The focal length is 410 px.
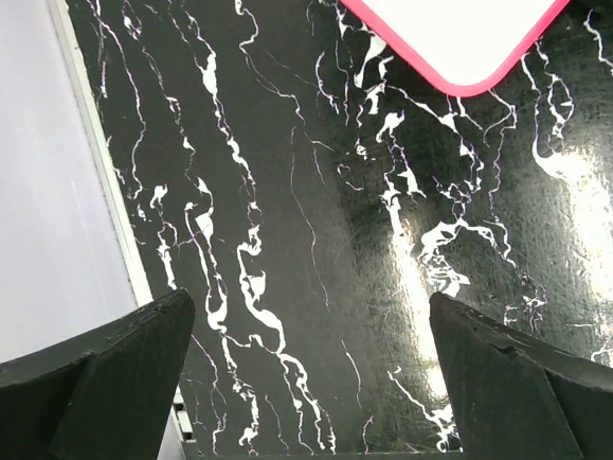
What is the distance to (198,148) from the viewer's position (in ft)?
1.04

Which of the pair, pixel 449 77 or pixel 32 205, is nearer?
pixel 449 77

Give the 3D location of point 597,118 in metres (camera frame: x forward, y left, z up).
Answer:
(0.223, -0.160, 0.061)

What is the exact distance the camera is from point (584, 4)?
0.22m

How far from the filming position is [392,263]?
0.28 m

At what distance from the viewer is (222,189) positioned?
1.029 feet

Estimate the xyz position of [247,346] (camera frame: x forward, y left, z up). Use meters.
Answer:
(0.327, 0.047, -0.092)

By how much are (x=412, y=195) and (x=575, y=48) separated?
4.64 inches

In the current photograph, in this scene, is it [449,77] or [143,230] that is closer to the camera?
[449,77]

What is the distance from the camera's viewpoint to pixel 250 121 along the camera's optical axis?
298 millimetres

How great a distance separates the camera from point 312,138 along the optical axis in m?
0.28

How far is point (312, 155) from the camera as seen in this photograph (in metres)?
0.28

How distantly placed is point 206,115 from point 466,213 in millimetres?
196

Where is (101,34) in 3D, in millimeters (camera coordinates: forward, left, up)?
(333, 163, 155)

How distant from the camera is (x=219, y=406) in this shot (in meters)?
0.35

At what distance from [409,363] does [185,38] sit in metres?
0.28

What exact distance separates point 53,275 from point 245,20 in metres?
0.25

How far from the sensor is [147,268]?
35.1cm

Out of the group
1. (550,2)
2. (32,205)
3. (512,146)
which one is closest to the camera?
(550,2)

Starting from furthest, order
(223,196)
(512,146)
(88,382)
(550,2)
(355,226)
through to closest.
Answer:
(223,196) > (355,226) > (512,146) > (550,2) > (88,382)

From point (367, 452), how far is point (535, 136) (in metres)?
0.25

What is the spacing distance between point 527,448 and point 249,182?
0.25 metres

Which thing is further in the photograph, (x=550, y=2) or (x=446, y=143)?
(x=446, y=143)
